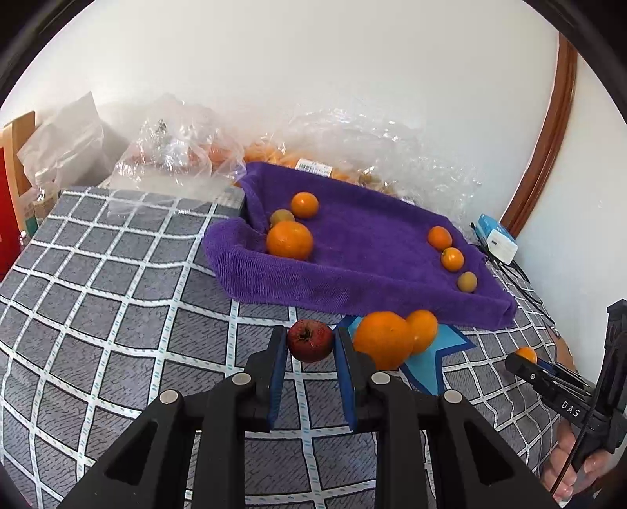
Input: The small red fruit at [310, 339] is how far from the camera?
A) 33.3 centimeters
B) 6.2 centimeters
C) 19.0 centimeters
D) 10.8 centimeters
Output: D
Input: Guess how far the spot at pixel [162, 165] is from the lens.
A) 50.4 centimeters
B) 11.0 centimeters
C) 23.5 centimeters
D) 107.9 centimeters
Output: C
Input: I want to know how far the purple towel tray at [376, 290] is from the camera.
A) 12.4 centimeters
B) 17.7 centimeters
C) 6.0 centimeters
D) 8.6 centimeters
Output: B
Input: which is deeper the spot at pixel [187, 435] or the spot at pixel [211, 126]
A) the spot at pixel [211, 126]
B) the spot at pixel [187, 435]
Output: A
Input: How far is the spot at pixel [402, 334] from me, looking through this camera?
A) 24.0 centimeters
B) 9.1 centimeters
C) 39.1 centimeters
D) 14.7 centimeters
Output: D
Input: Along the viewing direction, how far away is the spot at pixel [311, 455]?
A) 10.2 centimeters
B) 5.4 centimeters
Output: A
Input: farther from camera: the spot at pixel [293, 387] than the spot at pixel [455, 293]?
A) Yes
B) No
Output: B
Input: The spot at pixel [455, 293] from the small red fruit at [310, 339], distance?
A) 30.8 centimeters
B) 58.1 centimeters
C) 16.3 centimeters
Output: C
